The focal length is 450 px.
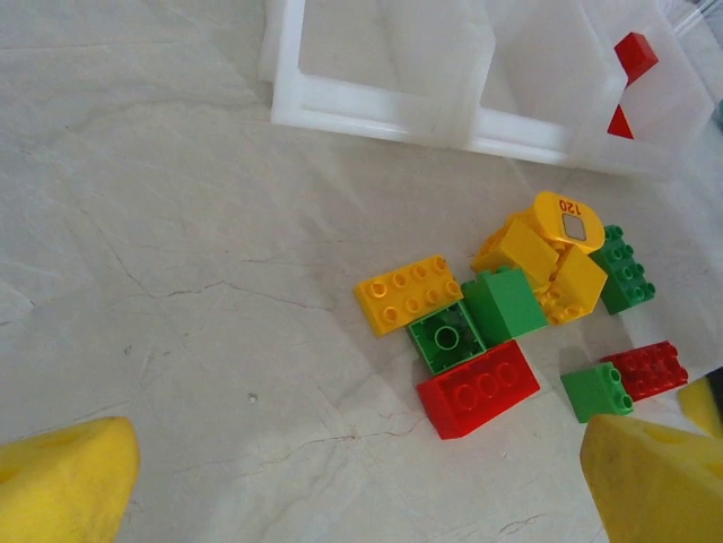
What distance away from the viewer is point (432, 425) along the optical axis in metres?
0.242

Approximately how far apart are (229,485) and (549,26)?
1.320 feet

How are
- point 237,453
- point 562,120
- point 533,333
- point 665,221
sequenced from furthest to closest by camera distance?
point 665,221 → point 562,120 → point 533,333 → point 237,453

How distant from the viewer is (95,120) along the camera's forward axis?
0.777 ft

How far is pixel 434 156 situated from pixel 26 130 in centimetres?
24.8

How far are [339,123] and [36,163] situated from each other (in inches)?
6.25

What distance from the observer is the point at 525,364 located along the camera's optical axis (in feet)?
0.827

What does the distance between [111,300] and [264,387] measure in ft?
0.271

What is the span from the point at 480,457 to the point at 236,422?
0.135 m

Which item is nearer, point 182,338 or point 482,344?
point 182,338

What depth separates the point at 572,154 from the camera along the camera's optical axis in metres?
0.337

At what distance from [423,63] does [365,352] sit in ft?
0.682

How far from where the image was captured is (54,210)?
211mm

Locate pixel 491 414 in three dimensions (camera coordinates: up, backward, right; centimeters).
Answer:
(-7.5, -23.3, 7.2)

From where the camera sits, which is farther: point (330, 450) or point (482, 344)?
point (482, 344)

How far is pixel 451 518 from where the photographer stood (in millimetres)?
226

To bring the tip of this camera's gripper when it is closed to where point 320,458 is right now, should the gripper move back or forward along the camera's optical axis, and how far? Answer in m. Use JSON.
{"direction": "forward", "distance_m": 0.120}

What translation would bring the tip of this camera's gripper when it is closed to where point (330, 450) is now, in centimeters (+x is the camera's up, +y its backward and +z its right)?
(-5.2, -12.3, -1.3)

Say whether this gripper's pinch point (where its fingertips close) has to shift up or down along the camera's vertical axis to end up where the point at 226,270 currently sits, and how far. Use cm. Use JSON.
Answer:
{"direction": "up", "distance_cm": 3.6}

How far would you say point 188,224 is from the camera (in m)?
0.234

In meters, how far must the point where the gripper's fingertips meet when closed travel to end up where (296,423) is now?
0.131

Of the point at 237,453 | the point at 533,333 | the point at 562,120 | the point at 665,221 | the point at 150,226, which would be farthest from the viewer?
the point at 665,221

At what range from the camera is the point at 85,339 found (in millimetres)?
194

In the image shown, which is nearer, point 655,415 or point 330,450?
point 330,450

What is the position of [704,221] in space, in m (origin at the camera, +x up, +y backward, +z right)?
(0.052, -0.440, 0.350)

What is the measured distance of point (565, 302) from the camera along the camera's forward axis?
0.285 metres

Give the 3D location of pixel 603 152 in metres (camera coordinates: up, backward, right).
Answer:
(0.096, -0.349, 0.197)
